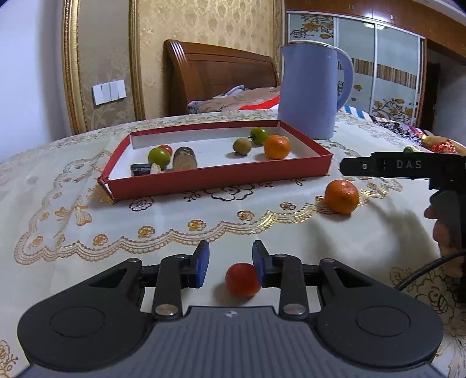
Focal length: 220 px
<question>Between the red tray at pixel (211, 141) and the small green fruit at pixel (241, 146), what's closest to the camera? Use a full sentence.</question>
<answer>Of the red tray at pixel (211, 141) and the small green fruit at pixel (241, 146), the one in front from the camera's view is the small green fruit.</answer>
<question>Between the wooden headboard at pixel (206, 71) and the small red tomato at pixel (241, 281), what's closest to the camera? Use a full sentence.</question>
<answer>Of the wooden headboard at pixel (206, 71) and the small red tomato at pixel (241, 281), the one in front from the camera's view is the small red tomato.</answer>
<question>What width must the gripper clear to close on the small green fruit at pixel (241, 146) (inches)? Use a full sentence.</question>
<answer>Measured across, the small green fruit at pixel (241, 146) comes to 1.2 inches.</answer>
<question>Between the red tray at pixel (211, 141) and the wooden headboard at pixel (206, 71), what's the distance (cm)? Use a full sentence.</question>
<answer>The 3D distance between the red tray at pixel (211, 141) and the wooden headboard at pixel (206, 71) comes to 114.2 centimetres.</answer>
